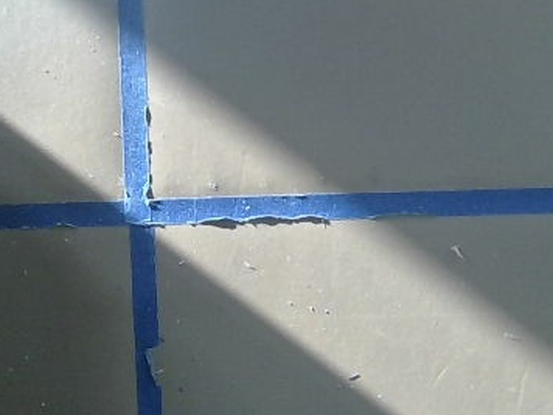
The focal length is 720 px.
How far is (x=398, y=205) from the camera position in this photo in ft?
0.933

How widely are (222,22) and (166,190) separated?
0.221ft

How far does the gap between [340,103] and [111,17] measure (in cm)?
9.4

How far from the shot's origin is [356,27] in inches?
11.10

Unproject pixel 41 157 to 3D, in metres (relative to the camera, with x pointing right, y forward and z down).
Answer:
(-0.093, 0.280, -0.020)

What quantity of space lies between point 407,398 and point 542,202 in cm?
9.1

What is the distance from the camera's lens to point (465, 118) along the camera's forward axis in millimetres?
284

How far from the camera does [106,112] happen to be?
0.918ft

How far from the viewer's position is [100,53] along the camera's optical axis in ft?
0.916

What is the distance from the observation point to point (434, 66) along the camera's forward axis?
0.283m

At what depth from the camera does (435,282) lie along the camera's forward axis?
0.937 ft

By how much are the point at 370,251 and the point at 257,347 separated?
0.058 metres

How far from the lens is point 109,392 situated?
28.3 cm

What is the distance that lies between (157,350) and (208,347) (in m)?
0.021

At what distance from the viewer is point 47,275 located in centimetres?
28.1

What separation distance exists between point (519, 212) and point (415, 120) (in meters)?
0.053

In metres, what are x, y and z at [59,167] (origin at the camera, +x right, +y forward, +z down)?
(-0.085, 0.280, -0.016)

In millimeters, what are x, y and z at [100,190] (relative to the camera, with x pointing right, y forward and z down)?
(-69, 281, -7)
